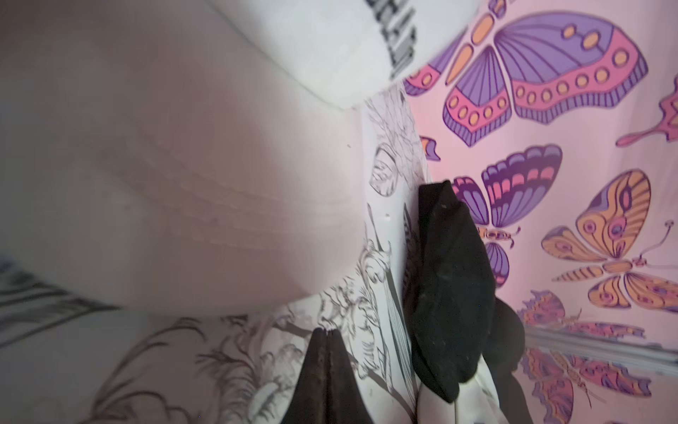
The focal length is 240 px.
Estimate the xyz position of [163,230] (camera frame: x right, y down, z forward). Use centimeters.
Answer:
(-5.0, 0.7, 7.3)

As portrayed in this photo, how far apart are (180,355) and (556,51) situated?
0.381 m

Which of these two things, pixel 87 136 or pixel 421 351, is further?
pixel 421 351

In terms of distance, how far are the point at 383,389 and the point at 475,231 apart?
15.7 centimetres

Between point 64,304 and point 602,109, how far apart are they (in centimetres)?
44.0

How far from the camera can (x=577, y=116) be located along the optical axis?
276mm

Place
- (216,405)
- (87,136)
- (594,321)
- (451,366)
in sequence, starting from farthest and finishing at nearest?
(594,321) → (451,366) → (216,405) → (87,136)

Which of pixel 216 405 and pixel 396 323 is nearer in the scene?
pixel 216 405

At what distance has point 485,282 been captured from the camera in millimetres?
223

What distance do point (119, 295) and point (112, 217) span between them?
0.020 m

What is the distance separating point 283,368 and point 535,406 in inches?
30.92

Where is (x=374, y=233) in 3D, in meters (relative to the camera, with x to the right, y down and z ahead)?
(0.037, 0.020, 0.190)

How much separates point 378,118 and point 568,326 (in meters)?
0.744

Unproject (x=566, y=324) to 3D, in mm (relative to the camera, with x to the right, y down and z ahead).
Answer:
(581, 267, 578)

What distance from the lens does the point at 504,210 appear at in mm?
402

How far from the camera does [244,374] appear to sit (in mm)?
91

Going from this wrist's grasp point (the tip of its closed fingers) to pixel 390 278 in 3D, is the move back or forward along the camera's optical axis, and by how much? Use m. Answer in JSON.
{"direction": "forward", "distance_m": 0.116}

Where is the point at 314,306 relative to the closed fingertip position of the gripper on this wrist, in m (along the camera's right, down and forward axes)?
(-0.007, -0.001, 0.031)

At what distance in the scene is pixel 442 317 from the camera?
0.200 m

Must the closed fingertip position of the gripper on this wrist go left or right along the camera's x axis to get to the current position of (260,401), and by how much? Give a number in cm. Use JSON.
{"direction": "left", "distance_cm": 2.7}

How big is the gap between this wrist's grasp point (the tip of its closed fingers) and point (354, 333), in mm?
68

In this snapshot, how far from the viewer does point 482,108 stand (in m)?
0.303

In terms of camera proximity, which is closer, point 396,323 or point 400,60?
point 400,60

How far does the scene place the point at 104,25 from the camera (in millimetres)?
64

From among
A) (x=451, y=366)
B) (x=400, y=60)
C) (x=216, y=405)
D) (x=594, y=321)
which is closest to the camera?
(x=216, y=405)

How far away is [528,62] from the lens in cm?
25.7

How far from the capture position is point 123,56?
0.067 m
